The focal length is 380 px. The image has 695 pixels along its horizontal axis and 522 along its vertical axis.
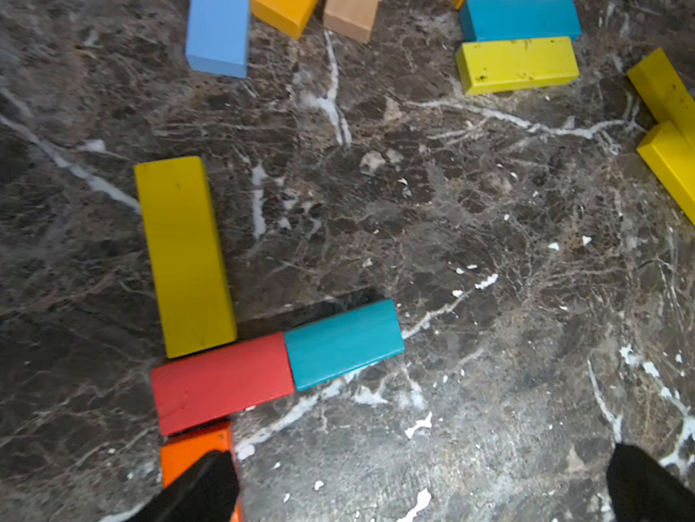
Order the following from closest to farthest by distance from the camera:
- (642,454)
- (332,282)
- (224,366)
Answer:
(642,454) < (224,366) < (332,282)

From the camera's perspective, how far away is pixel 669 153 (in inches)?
9.99

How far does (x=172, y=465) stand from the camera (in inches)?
7.76

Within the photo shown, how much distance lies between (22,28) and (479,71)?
25.0 centimetres

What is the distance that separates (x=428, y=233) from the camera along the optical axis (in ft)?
0.782

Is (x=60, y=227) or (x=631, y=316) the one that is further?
(x=631, y=316)

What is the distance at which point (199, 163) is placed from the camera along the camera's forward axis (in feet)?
0.696

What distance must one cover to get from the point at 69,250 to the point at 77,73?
8.7 centimetres

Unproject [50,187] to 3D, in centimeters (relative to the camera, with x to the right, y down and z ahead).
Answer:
(-14.3, -3.4, 21.8)

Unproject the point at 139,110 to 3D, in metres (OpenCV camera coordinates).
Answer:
(-0.108, -0.075, 0.226)

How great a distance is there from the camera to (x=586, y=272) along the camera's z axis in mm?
250

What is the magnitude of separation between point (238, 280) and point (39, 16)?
16.2cm

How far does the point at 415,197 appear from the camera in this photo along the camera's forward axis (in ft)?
0.787

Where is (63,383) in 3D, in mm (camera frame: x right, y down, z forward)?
(-129, 53, 209)

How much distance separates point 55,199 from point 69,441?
0.108 metres

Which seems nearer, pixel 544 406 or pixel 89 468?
pixel 89 468

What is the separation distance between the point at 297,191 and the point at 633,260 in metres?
0.246

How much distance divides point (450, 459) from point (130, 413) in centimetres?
16.9

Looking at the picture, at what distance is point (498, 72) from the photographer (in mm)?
242

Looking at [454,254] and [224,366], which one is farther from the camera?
[454,254]

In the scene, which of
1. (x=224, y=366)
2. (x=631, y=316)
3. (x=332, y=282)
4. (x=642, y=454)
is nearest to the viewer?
(x=642, y=454)

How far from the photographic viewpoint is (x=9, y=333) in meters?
0.209

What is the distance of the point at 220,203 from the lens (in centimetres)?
22.6
